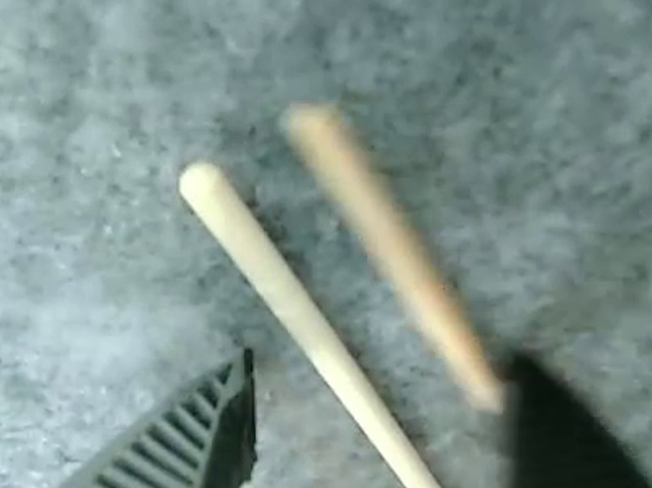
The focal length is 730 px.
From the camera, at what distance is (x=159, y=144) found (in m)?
0.099

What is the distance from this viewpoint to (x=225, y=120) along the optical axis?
9.7cm

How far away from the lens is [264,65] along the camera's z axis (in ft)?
0.301

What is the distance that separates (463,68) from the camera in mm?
92

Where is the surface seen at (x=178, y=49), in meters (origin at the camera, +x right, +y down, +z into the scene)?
(-0.018, -0.024, 0.090)

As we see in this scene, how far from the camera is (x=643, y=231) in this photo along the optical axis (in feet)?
0.360

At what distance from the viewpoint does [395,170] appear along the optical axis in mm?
102

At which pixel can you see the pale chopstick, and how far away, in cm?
[316, 336], 11.8 cm

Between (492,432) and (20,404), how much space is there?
0.091m

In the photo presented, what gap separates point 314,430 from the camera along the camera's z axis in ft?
0.473

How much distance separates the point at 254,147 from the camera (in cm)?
10.0

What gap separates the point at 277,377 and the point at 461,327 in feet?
0.114

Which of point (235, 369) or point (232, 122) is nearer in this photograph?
point (232, 122)

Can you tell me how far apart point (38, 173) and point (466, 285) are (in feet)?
0.219

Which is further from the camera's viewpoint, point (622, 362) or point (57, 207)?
point (622, 362)

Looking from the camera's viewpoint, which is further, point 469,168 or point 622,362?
point 622,362

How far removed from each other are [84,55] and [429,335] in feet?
0.232

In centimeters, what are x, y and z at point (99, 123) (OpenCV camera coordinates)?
(-3.0, -1.6, 9.7)
